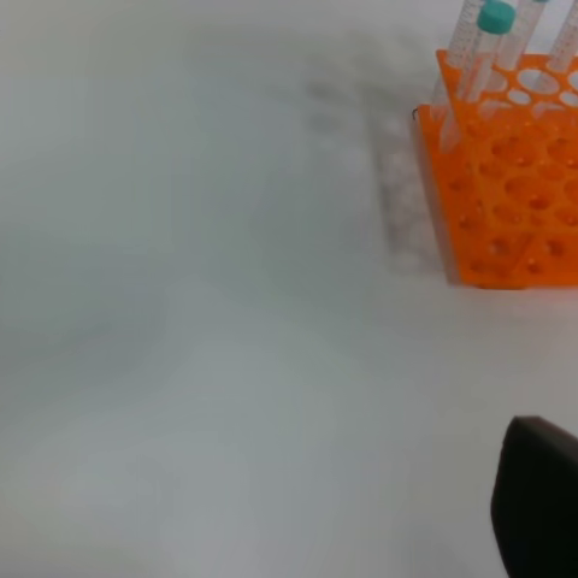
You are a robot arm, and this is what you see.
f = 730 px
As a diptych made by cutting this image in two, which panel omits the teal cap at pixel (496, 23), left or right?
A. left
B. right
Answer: A
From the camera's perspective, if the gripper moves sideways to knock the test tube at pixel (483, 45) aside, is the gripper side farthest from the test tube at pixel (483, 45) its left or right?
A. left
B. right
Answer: A
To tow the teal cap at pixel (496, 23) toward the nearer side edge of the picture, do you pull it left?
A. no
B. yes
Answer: A
